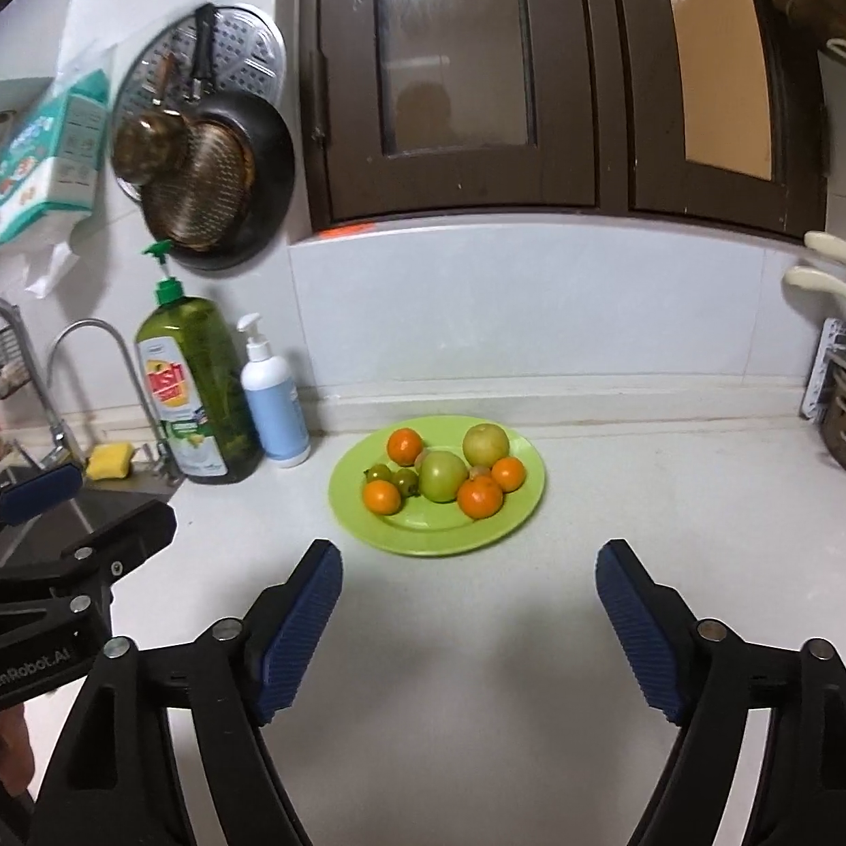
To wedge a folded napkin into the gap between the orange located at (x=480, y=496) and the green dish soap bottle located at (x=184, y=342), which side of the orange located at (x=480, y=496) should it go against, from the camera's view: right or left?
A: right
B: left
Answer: B
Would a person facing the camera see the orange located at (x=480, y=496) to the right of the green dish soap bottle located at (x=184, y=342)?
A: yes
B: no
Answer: B
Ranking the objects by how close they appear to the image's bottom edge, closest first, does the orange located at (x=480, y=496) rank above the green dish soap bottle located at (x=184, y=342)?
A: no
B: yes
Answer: B
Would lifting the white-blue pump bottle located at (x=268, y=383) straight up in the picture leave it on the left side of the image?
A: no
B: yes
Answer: B
